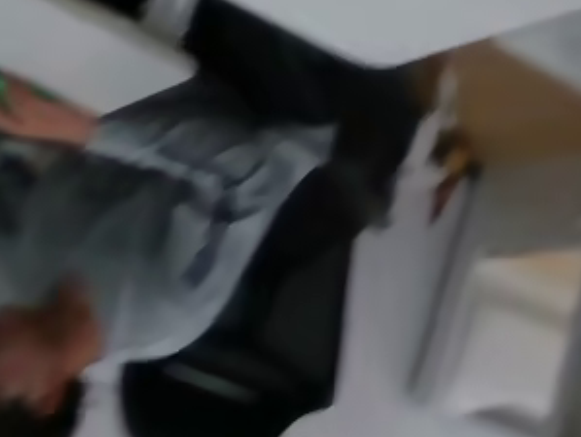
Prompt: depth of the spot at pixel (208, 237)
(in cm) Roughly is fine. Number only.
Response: 189

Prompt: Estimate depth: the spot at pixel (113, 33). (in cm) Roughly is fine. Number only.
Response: 128

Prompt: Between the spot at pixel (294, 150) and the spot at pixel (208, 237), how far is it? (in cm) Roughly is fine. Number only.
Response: 21

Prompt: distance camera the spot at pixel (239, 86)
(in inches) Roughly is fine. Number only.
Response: 72

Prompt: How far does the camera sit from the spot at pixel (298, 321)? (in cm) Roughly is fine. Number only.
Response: 247

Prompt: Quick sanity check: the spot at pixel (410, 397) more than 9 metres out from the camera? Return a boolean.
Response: False

